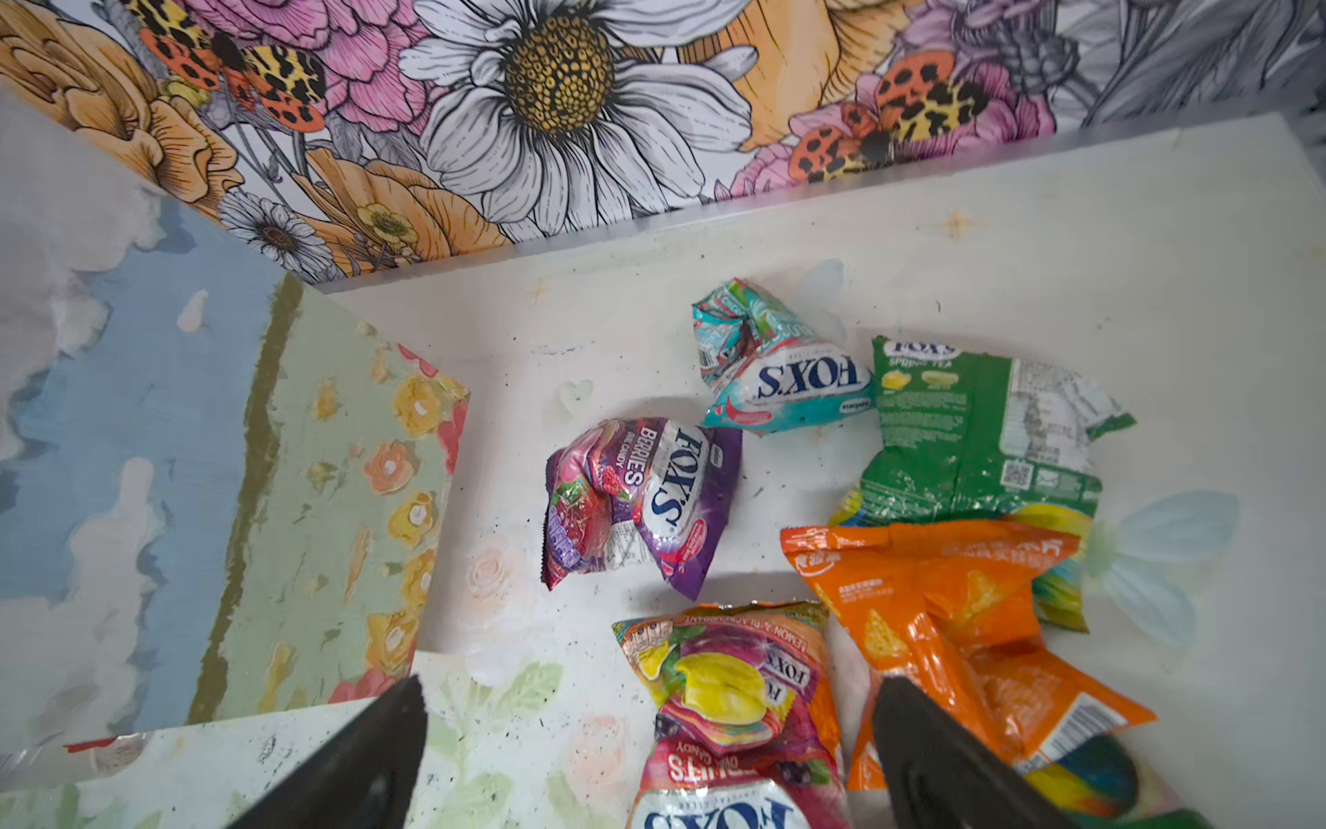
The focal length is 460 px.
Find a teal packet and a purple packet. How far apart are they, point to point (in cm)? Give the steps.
Teal packet: pixel (784, 381), depth ≈ 28.0 cm
Purple packet: pixel (642, 481), depth ≈ 28.2 cm
Gap in the image plane ≈ 10.3 cm
Depth gap = 28.2 − 28.0 = 0.2 cm
Total distance = √(gap in the image plane² + depth gap²) = √(10.3² + 0.2²) = 10.3 cm
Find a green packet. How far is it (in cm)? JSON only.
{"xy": [992, 424], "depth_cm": 24.0}
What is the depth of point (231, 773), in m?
0.372
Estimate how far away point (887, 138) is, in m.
0.407
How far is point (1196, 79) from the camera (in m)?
0.348
